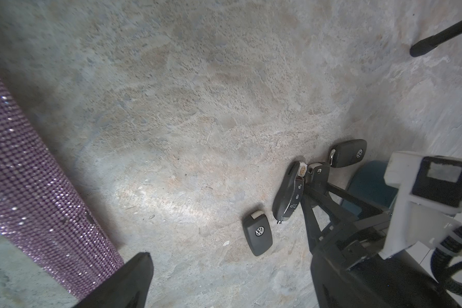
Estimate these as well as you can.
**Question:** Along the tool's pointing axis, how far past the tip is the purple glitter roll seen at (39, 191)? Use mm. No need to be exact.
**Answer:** 18

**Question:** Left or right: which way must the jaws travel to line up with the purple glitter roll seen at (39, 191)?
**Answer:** left

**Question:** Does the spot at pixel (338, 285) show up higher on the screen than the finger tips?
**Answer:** no

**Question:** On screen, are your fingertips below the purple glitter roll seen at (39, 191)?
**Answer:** yes

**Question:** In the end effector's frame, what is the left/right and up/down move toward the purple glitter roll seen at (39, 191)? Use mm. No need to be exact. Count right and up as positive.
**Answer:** [-109, 30]

